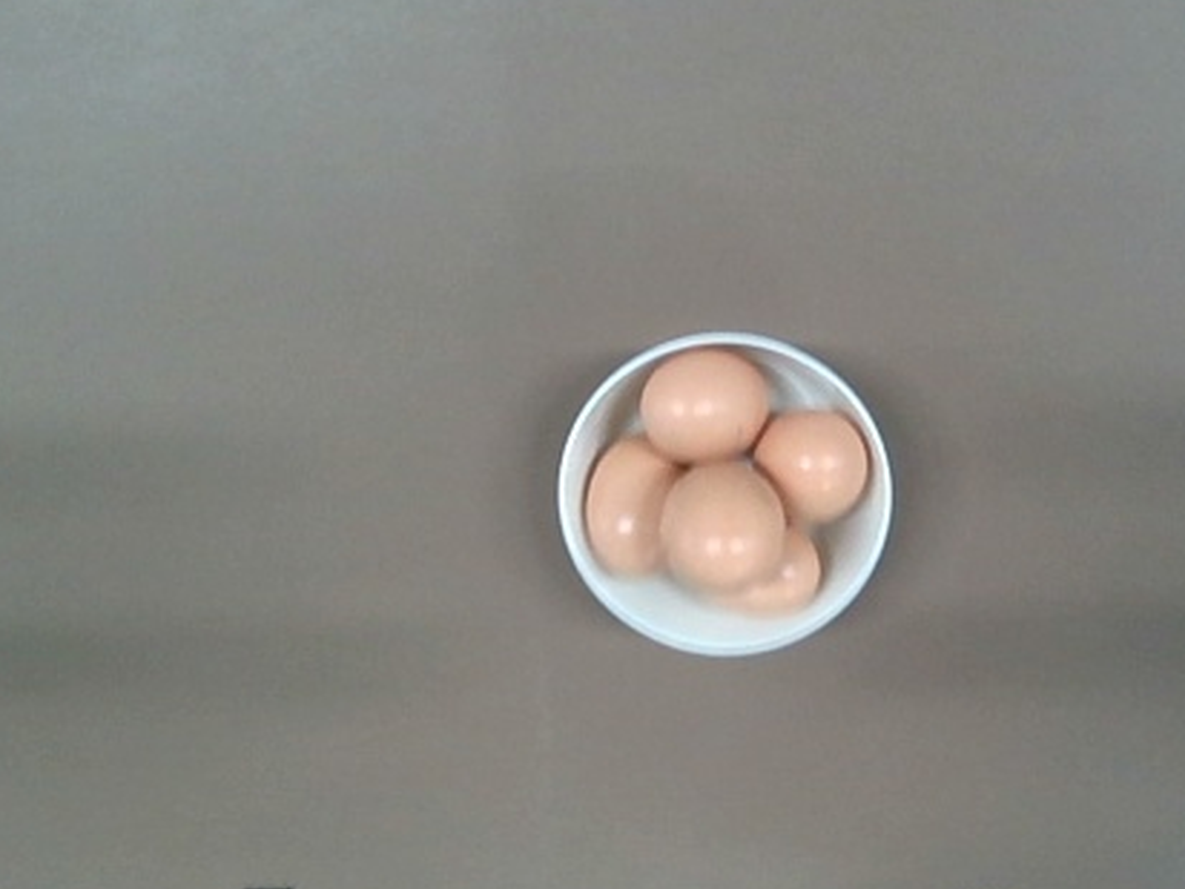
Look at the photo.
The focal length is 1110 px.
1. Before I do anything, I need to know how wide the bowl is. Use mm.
Probably around 120 mm.
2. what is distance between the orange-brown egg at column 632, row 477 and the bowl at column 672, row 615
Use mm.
That's roughly 57 mm.
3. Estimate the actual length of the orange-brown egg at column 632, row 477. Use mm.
Best guess, 49 mm.
